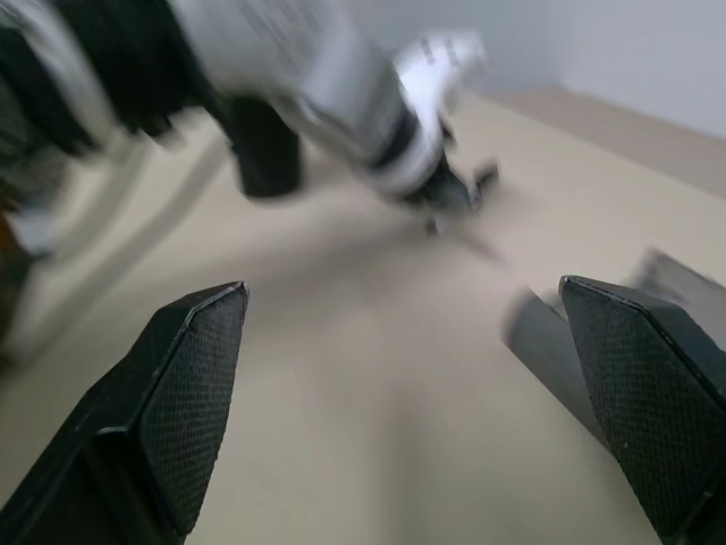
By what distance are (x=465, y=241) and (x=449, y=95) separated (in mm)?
97

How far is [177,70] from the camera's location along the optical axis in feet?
0.608

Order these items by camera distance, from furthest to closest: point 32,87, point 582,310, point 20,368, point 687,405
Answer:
point 20,368 → point 32,87 → point 582,310 → point 687,405

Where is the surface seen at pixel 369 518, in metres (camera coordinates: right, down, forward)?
(0.005, 0.088, 0.160)

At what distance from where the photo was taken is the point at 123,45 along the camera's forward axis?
0.558 feet

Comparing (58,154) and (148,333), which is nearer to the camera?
(148,333)

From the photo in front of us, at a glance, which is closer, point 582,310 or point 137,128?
point 582,310

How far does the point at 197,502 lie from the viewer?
0.071m

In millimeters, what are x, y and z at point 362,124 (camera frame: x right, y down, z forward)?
(3, -72, 220)

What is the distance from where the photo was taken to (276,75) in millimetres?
189

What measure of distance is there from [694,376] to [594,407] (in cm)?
2.9

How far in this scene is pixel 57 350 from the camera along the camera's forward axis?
242mm

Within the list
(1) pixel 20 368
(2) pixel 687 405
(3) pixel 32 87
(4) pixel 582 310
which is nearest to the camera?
(2) pixel 687 405

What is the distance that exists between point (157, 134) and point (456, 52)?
18.8 cm

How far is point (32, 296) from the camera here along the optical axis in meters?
0.281

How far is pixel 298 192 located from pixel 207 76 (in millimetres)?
207

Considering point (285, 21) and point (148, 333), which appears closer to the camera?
point (148, 333)

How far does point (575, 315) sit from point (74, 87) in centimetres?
18.5

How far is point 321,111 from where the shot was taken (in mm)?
204

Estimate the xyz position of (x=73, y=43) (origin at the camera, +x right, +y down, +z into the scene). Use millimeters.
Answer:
(-104, -83, 163)

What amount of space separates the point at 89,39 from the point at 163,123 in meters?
0.041

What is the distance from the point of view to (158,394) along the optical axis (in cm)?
6.0

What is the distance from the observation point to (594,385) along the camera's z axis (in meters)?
0.087
